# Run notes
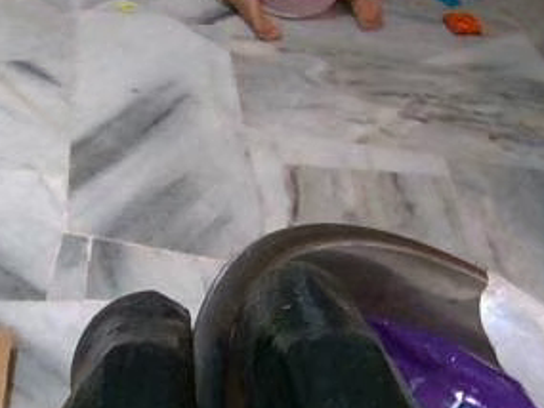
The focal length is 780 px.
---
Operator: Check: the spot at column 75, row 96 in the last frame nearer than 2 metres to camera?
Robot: Yep
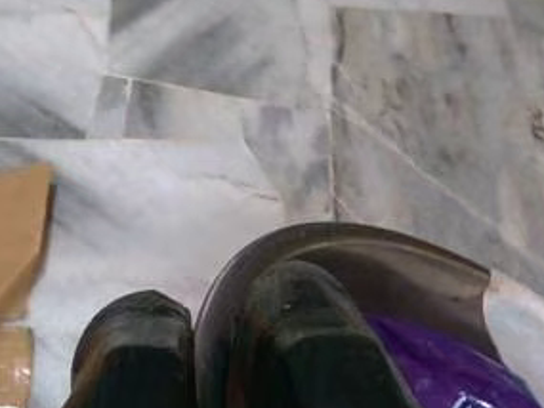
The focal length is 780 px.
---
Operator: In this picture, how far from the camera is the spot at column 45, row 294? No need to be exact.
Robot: Around 0.9 metres
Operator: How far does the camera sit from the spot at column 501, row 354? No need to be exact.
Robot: Around 0.2 metres
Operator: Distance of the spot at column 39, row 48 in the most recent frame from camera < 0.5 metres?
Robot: Nope
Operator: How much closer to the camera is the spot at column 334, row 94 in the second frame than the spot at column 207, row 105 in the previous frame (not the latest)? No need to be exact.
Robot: 0.2 metres
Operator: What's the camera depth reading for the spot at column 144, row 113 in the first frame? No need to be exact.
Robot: Around 1.4 metres
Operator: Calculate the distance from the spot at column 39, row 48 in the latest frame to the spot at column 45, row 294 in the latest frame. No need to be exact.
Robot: Around 0.4 metres
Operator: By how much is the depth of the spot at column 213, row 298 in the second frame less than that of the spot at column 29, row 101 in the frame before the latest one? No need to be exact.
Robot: 1.2 metres
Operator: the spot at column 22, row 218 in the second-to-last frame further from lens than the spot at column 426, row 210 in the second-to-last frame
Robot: Nope
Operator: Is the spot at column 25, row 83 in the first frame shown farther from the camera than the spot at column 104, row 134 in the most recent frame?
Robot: Yep
